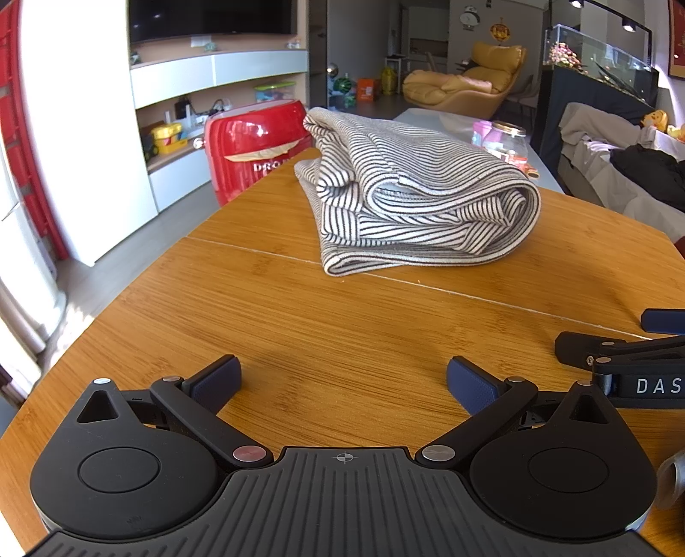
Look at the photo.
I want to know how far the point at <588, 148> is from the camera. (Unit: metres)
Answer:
1.29
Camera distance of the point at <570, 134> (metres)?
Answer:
1.55
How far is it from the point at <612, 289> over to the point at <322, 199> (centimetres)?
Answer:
25
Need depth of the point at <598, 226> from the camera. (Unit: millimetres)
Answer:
291
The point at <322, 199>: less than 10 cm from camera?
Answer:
no
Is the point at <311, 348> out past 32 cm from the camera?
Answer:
no
